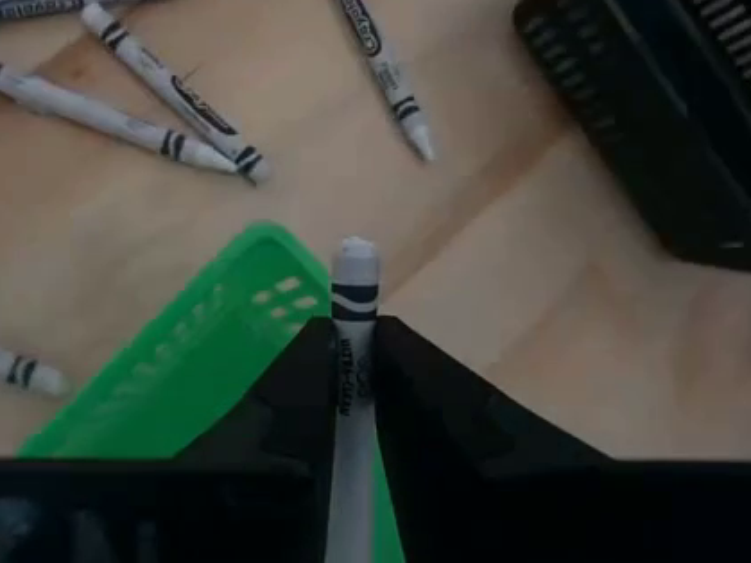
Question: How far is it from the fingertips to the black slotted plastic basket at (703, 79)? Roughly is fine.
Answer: 0.26 meters.

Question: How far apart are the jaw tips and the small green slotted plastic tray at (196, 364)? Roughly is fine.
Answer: 0.10 meters.

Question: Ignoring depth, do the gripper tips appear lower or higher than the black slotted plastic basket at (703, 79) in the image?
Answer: Lower.

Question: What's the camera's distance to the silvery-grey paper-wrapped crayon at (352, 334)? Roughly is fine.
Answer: 0.10 meters.

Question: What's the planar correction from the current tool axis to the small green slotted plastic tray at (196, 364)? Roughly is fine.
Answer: Left by 0.05 meters; down by 0.05 meters.

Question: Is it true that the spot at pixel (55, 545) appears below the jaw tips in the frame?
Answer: Yes.

